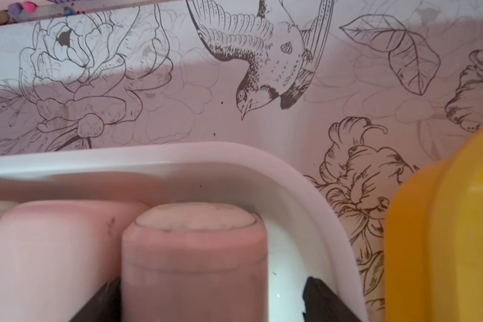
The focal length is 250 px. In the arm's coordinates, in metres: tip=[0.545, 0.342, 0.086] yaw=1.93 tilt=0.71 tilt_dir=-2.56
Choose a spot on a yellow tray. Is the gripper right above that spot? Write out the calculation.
Yellow tray: pixel (479, 219)
Where the gripper would land: (233, 264)
Gap right in the picture: about 0.134 m
Gap up in the picture: about 0.028 m
Picture right, in the arm's axes = (cos(yaw), sin(yaw)) = (cos(1.93), sin(1.93)) = (-0.352, 0.936)
Picture up, in the arm's axes = (-sin(yaw), cos(yaw)) = (-0.936, -0.352)
Move = gap right * picture right + gap up * picture up = 0.134 * (-0.352, 0.936) + 0.028 * (-0.936, -0.352) = (-0.073, 0.116) m
New position = tip + move = (0.545, 0.342) + (-0.073, 0.116) = (0.472, 0.458) m
Length of the move = sqrt((-0.073)^2 + 0.116^2) = 0.137 m
Lined up (within 0.02 m)? 0.137 >= 0.02, so no
